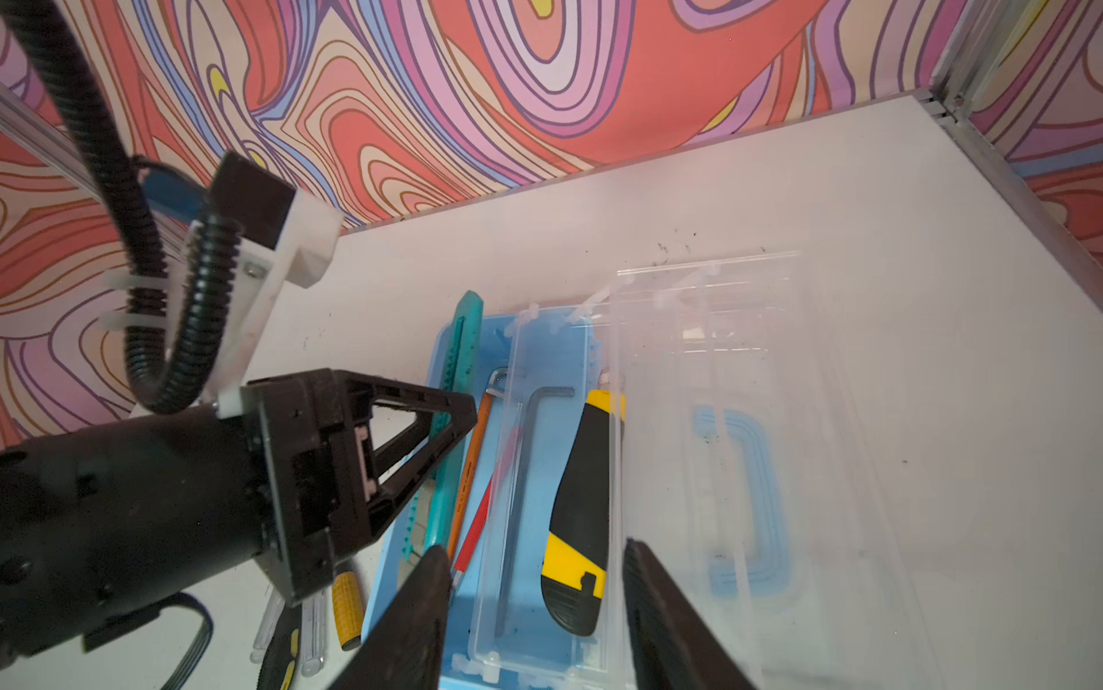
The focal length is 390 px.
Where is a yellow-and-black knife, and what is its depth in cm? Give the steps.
Location: (582, 508)
Endpoints: (552, 507), (609, 516)
Size in the image = √((609 - 552)² + (516 - 507)²) = 58 px
Real size ≈ 3.6 cm
Depth = focal length · real size / size in the image = 390 · 3.6 / 58 = 24.2 cm
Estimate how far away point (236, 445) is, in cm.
13.2
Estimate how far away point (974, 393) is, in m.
0.29
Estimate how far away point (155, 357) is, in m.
0.13
